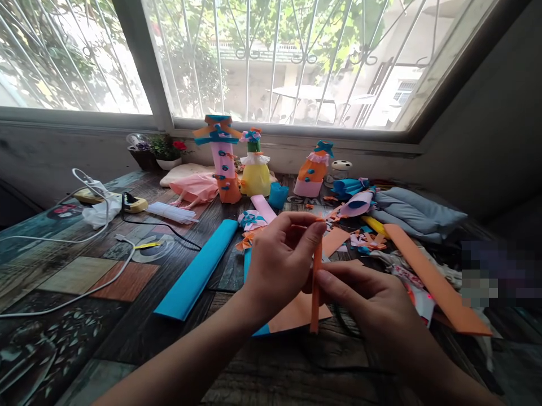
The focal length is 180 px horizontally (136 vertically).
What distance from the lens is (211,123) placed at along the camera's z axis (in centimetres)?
36.0

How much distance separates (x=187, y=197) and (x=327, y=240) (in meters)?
0.432

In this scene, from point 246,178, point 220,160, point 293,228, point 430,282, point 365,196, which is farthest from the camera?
point 246,178

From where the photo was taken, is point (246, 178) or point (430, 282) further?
point (246, 178)

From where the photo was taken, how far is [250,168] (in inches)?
20.58

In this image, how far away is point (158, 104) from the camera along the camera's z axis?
0.602m

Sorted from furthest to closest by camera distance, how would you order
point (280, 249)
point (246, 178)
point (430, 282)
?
point (246, 178) > point (430, 282) > point (280, 249)

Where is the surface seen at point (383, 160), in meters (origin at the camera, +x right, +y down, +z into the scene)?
(0.446, -0.225, 0.724)

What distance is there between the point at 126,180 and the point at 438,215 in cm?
97.9

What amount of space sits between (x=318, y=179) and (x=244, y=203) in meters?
0.251

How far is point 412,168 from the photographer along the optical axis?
0.723 m

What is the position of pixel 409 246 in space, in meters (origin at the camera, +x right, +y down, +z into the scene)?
(0.287, 0.121, 0.384)

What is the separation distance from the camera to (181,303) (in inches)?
10.26

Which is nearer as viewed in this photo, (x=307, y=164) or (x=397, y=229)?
(x=397, y=229)

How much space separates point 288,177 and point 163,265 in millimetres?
581

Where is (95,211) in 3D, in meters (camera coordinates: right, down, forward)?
(-0.438, 0.030, 0.420)

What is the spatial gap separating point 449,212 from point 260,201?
0.487m

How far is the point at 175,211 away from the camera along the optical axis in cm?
44.2

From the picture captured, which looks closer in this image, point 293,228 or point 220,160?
point 293,228

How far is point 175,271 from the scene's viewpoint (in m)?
0.325

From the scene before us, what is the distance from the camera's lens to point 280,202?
0.514 meters

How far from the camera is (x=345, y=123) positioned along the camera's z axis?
3.509 meters

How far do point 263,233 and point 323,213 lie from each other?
0.398 meters
